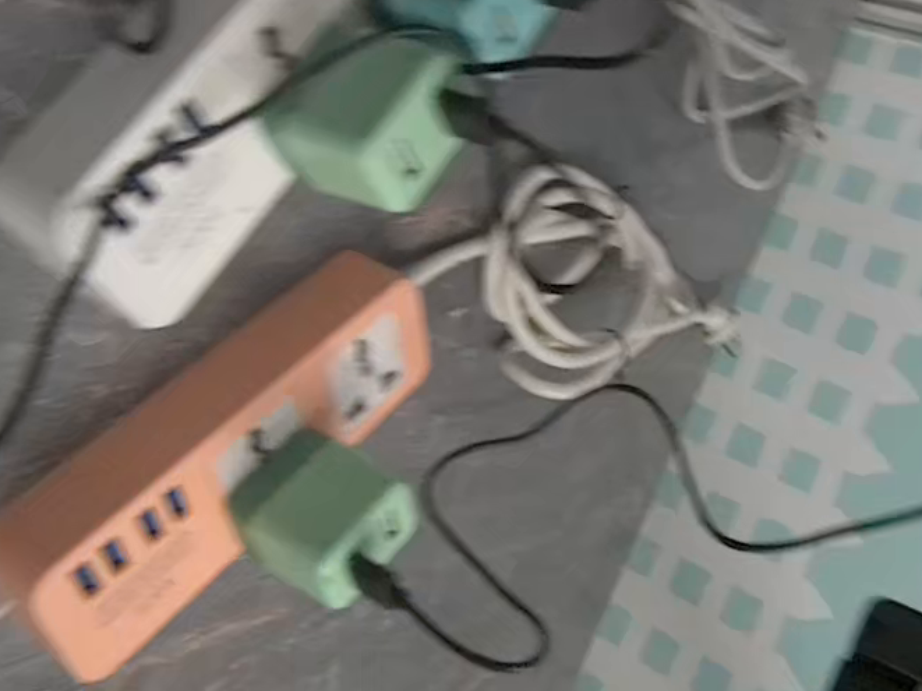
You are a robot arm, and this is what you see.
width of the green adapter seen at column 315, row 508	5.0 cm
